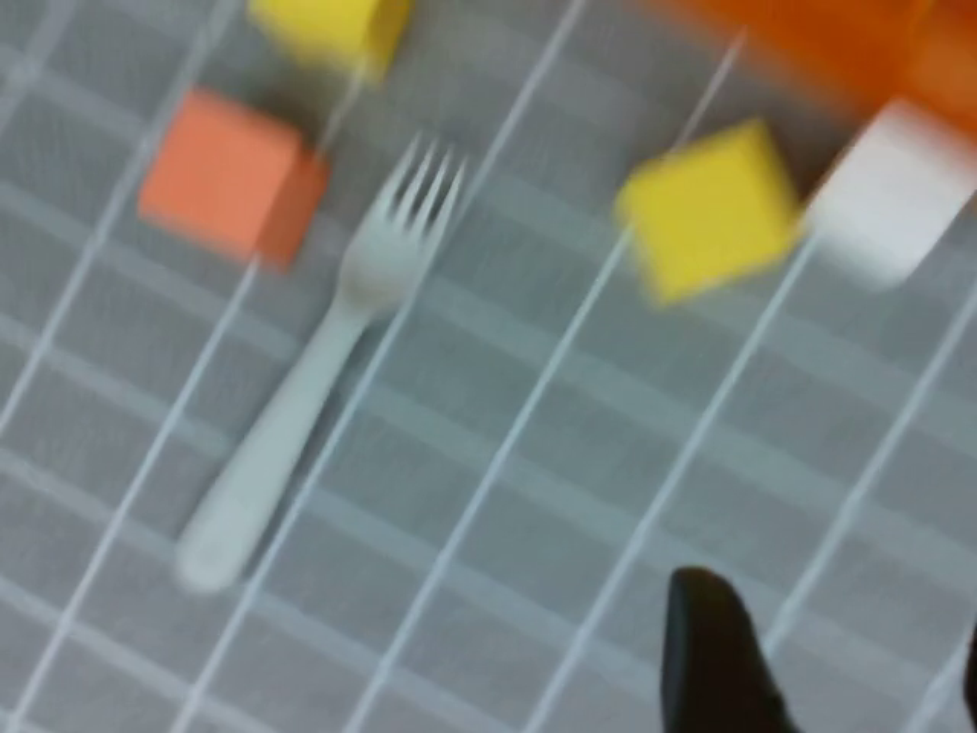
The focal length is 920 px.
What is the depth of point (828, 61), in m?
0.272
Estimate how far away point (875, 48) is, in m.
0.264
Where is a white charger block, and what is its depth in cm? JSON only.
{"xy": [893, 194], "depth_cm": 26.8}
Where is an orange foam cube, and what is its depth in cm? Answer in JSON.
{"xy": [235, 182], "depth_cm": 26.4}
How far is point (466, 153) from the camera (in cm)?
29.1
